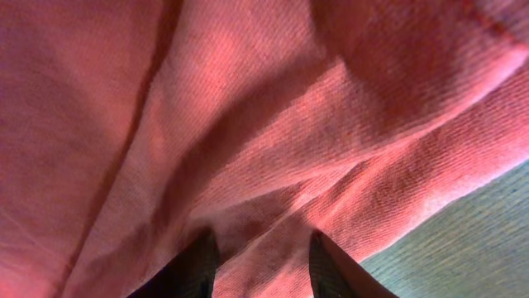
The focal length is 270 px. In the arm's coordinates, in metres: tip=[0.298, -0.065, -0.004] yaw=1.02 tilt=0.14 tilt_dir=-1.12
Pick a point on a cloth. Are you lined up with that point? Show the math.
Cloth: at (213, 108)
Spot straight below the gripper: (261, 246)
Error right in the picture ≈ -0.011 m
Error up in the picture ≈ 0.054 m
Picture right, in the arm's axes = (cos(yaw), sin(yaw)) = (cos(1.02), sin(1.02)) = (0.523, 0.852)
Picture up, in the arm's axes = (-sin(yaw), cos(yaw)) = (-0.852, 0.523)
Move = error right × picture right + error up × picture up = -0.011 × (0.523, 0.852) + 0.054 × (-0.852, 0.523) = (-0.052, 0.019) m
Target = tip + move = (0.298, -0.065) + (-0.052, 0.019) = (0.246, -0.046) m
Length of the move = √((-0.052)² + 0.019²) = 0.055 m
Lined up (within 0.02 m)? 0.055 ≥ 0.02, so no
